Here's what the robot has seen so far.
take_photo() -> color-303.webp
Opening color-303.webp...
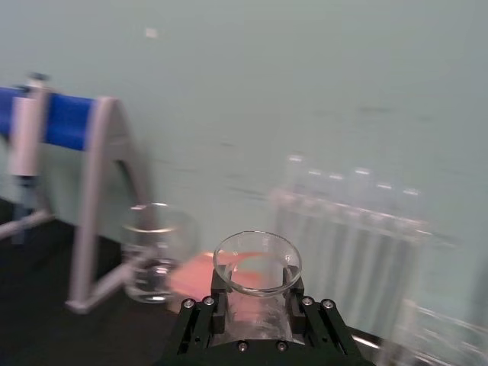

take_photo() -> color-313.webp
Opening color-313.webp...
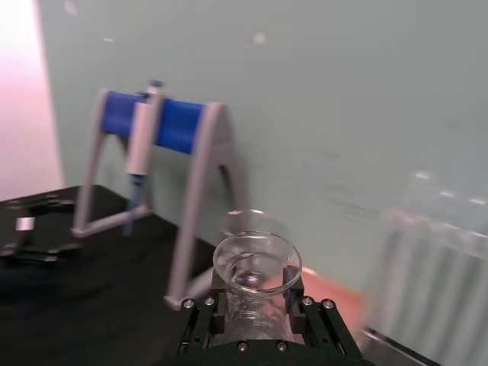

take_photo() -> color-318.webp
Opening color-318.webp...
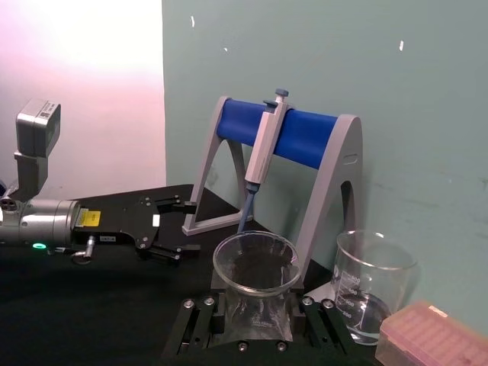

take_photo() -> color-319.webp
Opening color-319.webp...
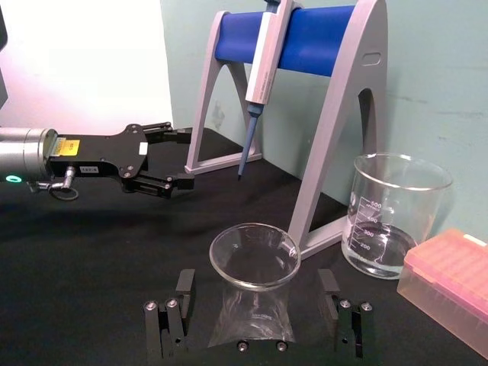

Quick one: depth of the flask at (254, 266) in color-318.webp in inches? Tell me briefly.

About 7.0 inches.

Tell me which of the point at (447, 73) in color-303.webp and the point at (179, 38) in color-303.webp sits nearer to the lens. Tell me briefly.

The point at (447, 73) in color-303.webp, I think.

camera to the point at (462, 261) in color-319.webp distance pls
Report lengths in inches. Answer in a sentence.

That's 11.1 inches.

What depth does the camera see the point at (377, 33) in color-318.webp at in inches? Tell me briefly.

Looks like 15.8 inches.

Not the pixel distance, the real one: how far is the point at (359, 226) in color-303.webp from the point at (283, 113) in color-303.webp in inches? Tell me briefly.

About 6.5 inches apart.

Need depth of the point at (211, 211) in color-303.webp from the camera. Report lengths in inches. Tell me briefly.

Approximately 18.1 inches.

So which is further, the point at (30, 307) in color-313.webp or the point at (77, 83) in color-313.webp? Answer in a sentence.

The more distant is the point at (77, 83) in color-313.webp.

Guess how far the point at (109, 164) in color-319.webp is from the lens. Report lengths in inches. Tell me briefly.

Around 12.5 inches.

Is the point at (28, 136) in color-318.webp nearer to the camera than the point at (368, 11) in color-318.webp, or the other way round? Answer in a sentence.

I'd say the point at (28, 136) in color-318.webp.

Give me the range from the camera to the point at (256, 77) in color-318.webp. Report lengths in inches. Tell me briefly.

Around 24.6 inches.

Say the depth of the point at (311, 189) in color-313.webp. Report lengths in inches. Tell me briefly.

Looks like 16.4 inches.

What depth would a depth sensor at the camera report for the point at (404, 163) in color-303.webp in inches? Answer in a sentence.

It's roughly 12.8 inches from the lens.

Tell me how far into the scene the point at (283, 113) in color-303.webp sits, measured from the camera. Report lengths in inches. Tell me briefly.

Estimated at 14.5 inches.

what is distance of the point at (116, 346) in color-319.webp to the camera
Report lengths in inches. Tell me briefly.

10.1 inches from the camera.

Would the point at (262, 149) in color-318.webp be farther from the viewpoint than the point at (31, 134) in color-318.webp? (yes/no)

yes

